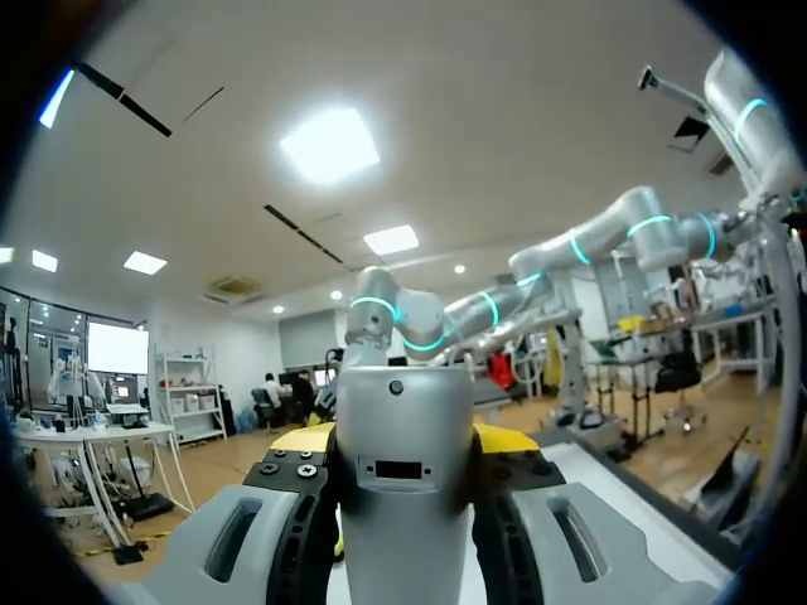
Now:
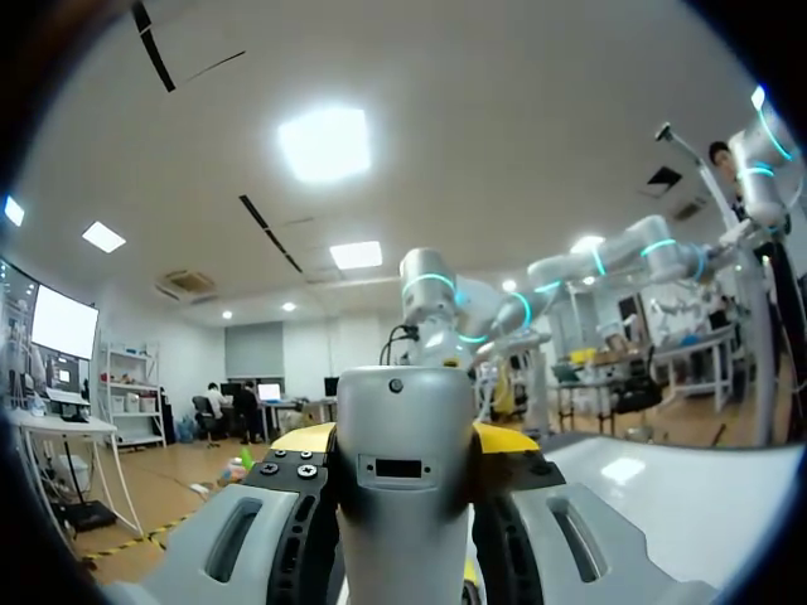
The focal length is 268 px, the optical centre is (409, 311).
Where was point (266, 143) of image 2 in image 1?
[273, 158]
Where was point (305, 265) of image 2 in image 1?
[344, 255]
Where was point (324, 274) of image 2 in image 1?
[365, 261]
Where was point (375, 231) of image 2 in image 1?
[402, 216]
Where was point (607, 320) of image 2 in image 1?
[655, 285]
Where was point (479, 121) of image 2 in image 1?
[477, 95]
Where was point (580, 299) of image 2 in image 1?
[626, 263]
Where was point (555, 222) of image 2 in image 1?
[586, 186]
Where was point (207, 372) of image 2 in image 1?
[264, 364]
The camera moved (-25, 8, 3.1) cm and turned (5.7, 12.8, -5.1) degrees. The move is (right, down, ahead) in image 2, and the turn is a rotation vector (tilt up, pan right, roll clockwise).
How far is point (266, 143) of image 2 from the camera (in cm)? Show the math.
In image 1: (273, 158)
Lens distortion: too large to triangulate
Depth: about 144.9 cm
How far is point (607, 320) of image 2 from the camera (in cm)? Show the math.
In image 1: (655, 285)
Lens distortion: too large to triangulate
Depth: about 429.8 cm
